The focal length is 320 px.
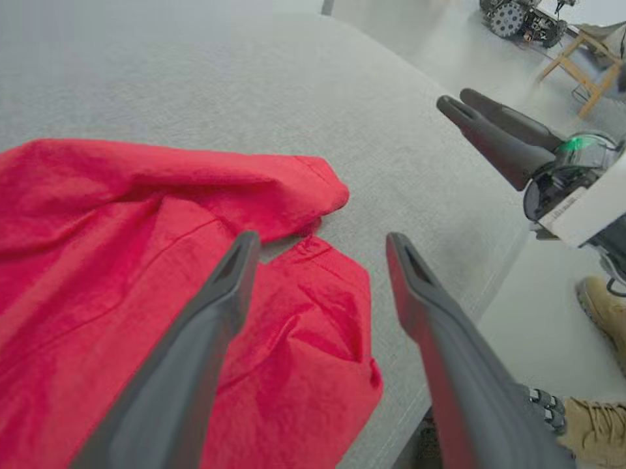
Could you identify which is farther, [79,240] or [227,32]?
[227,32]

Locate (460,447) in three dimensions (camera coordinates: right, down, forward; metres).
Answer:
(0.028, 0.040, 0.059)

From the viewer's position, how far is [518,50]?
7.287 feet

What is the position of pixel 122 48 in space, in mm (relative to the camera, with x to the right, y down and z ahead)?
(-201, -197, 324)

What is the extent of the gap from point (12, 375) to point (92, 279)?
0.054 metres

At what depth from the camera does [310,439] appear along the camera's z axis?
0.510ft

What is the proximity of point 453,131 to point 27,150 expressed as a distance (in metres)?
0.443

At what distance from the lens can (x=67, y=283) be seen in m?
0.163

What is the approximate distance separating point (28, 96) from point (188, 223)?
0.653 ft

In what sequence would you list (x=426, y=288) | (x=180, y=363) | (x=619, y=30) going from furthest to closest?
(x=619, y=30) > (x=426, y=288) > (x=180, y=363)

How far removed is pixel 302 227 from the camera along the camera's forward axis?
236 mm

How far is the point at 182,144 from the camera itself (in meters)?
0.262

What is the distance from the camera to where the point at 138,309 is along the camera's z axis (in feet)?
0.548

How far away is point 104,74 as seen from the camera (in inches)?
11.34

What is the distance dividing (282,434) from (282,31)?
48.9 cm

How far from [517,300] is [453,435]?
87.2 cm

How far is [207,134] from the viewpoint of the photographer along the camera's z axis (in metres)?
0.278

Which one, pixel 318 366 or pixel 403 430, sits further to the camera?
pixel 403 430

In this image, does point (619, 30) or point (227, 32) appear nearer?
point (227, 32)

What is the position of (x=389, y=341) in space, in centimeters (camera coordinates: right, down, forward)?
(5.7, 7.9, 23.9)

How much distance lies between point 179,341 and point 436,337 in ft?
0.191

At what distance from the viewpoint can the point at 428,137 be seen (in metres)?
0.394

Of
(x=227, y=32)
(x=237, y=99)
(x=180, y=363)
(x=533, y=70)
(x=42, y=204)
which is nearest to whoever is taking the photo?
(x=180, y=363)
